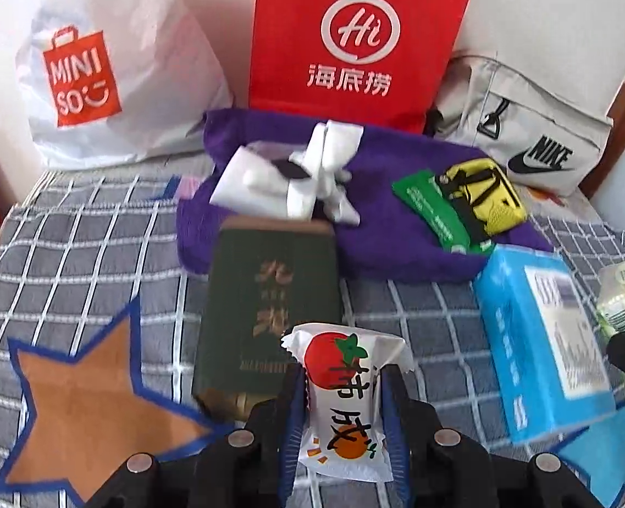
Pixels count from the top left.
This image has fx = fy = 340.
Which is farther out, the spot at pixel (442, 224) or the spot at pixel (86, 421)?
The spot at pixel (442, 224)
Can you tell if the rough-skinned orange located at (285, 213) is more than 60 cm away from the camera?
No rough-skinned orange visible
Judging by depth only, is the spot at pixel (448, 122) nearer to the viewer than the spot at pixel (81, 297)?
No
